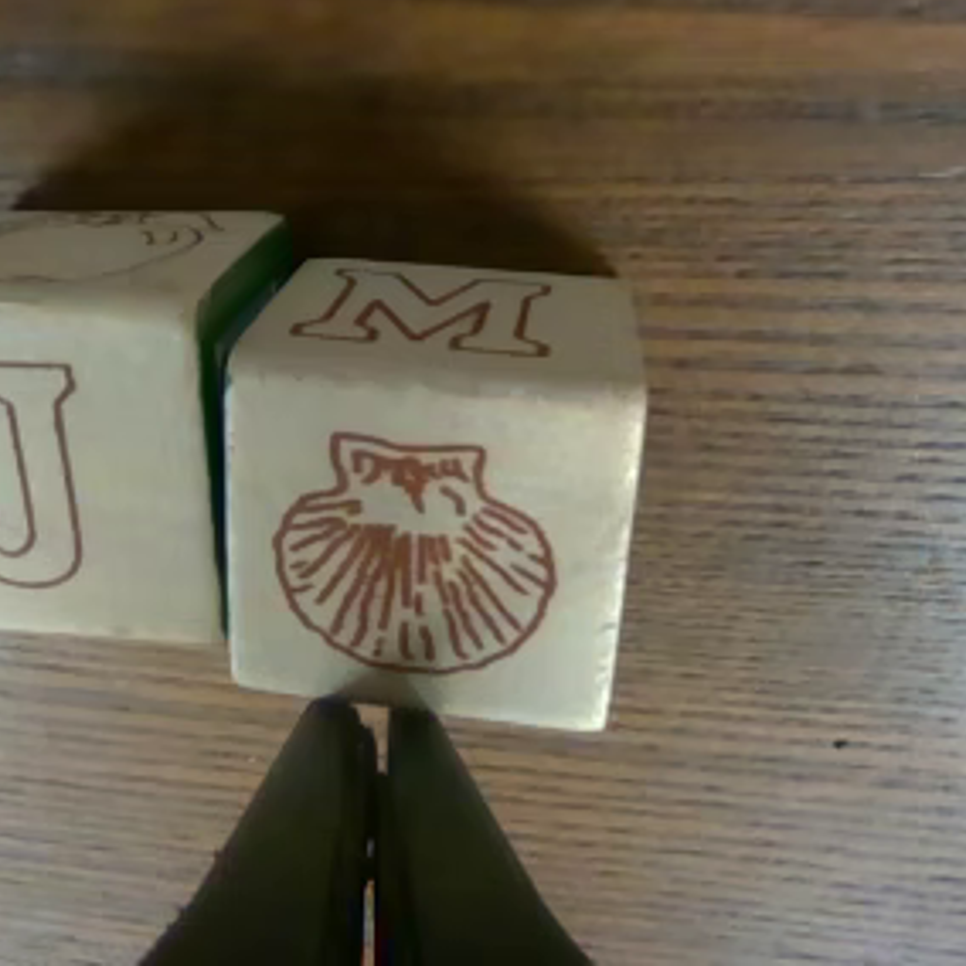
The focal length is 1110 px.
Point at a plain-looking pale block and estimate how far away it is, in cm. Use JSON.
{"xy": [437, 386], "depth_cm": 7.8}
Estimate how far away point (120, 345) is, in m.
0.081
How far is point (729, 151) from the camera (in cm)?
9.9
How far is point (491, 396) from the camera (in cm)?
7.7
